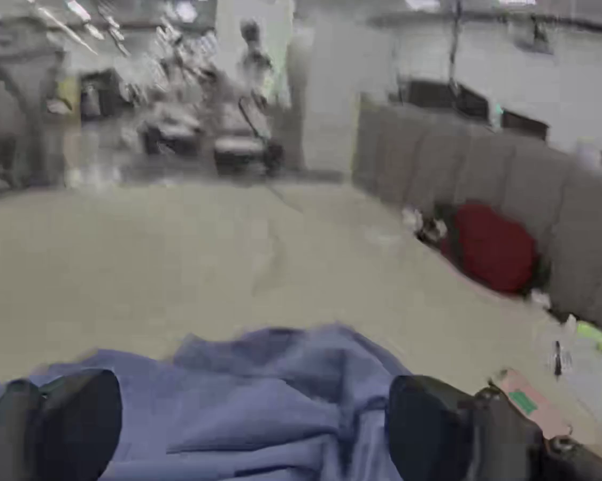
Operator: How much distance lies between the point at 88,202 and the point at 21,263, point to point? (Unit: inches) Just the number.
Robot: 13.5
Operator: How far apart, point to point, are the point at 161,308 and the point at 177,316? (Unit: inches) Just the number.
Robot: 1.1
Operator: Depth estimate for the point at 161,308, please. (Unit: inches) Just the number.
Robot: 15.6
